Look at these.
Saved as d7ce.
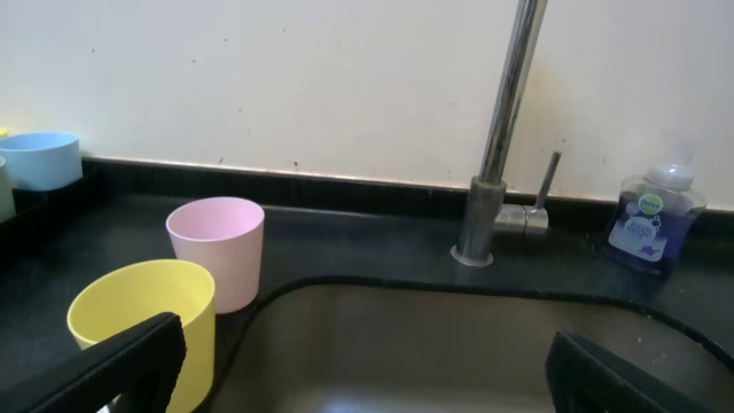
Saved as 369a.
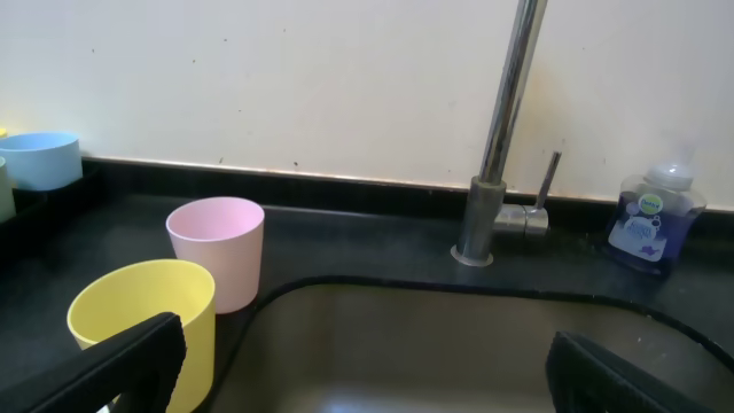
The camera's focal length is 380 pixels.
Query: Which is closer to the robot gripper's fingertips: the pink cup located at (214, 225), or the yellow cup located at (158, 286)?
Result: yellow cup
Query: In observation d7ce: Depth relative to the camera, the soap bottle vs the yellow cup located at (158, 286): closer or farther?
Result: farther
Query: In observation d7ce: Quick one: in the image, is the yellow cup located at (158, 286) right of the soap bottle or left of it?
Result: left
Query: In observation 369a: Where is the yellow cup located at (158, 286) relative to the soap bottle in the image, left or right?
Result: left
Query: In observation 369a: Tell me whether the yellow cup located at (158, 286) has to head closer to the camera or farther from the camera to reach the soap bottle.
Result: farther
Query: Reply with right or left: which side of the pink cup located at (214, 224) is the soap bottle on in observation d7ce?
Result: right
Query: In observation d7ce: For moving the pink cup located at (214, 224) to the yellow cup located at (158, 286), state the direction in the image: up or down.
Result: down
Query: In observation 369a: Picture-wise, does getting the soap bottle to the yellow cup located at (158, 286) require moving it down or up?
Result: down
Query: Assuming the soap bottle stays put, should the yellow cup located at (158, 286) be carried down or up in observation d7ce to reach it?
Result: up
